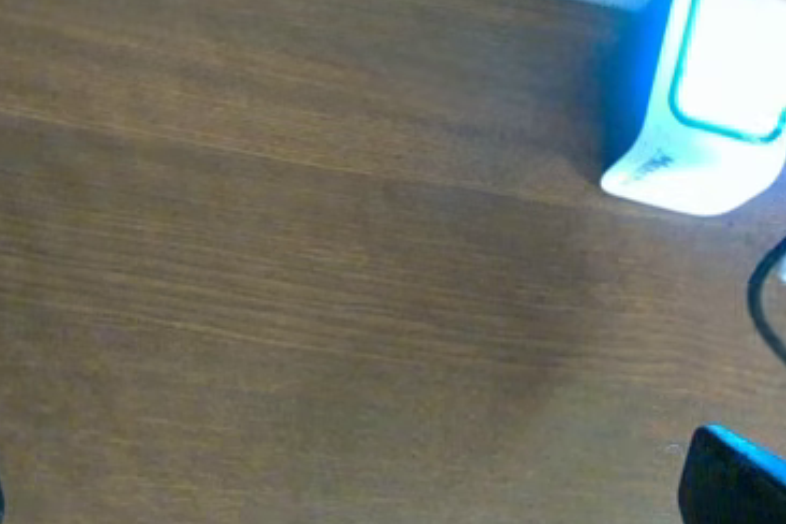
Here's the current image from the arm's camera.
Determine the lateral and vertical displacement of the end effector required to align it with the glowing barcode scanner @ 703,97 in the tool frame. Right by 19.6 cm and down by 3.3 cm
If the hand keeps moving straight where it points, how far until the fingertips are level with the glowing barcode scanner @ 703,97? 30.5 cm
